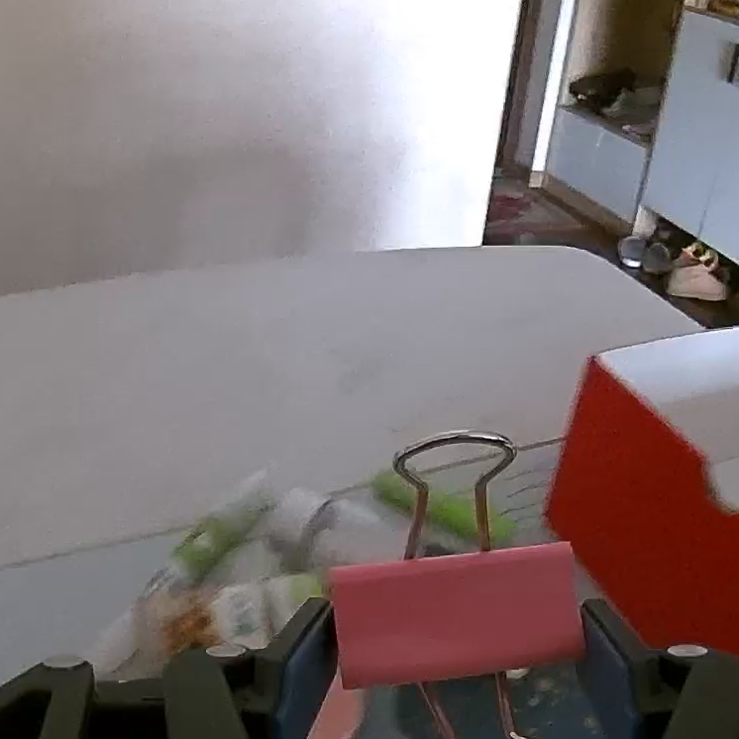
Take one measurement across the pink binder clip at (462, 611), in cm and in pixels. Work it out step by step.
Physical size ≈ 4.4 cm
Edges: (336, 628), (574, 597)
Apparent size = √((574 − 336)² + (628 − 597)²) = 240 px
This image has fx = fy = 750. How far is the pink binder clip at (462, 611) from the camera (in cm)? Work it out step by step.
Depth = focal length × physical size / apparent size = 750 × 4.4 / 240 = 13.8 cm
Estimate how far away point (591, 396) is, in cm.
35.2
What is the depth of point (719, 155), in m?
2.236
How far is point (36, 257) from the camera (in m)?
1.058
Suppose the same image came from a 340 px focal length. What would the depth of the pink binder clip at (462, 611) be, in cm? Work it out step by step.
Depth = focal length × physical size / apparent size = 340 × 4.4 / 240 = 6.2 cm
